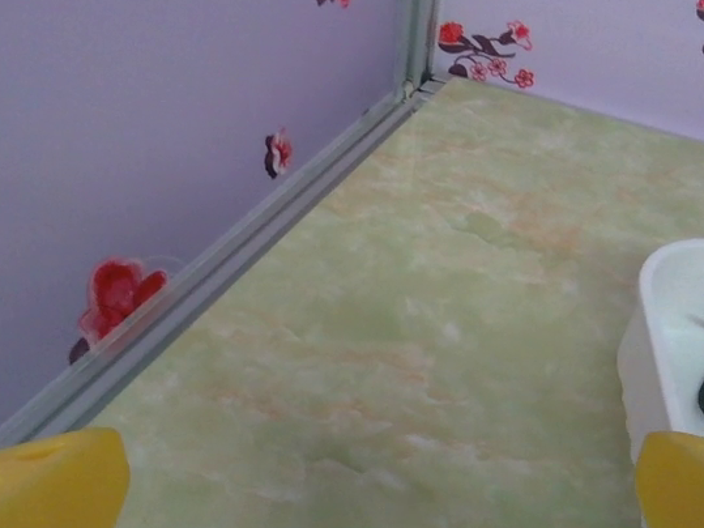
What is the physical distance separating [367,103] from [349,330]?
1.062 feet

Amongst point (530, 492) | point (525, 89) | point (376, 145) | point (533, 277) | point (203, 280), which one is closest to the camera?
point (530, 492)

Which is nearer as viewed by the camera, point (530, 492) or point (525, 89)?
point (530, 492)

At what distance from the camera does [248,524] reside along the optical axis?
0.722 ft

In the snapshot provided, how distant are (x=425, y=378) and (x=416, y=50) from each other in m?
0.41

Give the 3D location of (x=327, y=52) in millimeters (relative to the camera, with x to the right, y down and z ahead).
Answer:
(-21, -184, 449)

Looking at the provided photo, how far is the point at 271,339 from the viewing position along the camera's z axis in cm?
29.0

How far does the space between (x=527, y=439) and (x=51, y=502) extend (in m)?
0.22

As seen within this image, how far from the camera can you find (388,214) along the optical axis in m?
0.37

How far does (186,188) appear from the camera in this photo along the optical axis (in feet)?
1.20

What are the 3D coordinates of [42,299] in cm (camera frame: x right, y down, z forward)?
(-17.8, 2.1, 30.1)

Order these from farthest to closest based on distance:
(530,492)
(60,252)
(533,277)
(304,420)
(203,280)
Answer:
1. (203,280)
2. (533,277)
3. (60,252)
4. (304,420)
5. (530,492)

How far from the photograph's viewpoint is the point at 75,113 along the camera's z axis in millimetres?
275

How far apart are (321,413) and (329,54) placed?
32.4 cm

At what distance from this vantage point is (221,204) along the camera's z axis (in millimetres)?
404

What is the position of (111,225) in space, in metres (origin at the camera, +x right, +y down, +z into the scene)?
(-0.148, -0.024, 0.323)

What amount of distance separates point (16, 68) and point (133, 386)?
16.1cm

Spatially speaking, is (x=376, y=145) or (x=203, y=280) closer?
(x=203, y=280)

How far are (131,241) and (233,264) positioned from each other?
6.7 cm

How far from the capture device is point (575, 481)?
9.11 inches

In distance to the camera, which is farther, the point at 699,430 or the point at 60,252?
the point at 60,252

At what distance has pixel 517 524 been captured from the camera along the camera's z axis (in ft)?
0.72

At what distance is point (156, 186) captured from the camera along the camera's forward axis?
1.122ft
